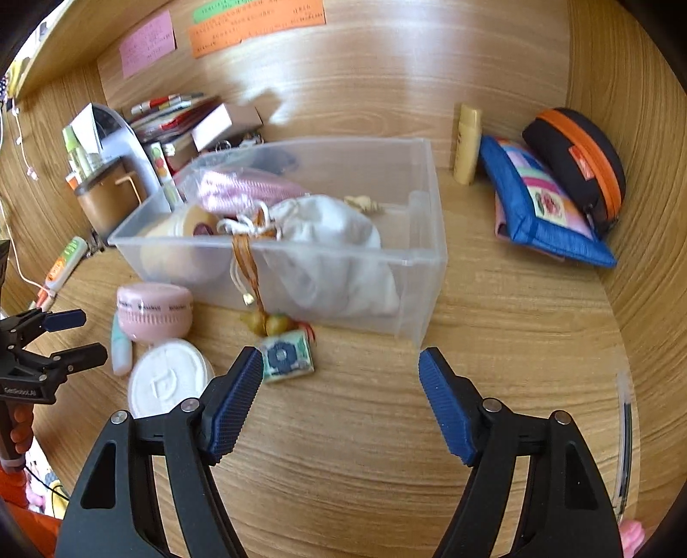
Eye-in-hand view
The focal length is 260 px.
Q1. does the camera sit more than 2.6 inches from the white round lid
True or false?
A1. True.

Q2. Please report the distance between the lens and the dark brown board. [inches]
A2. No dark brown board in view.

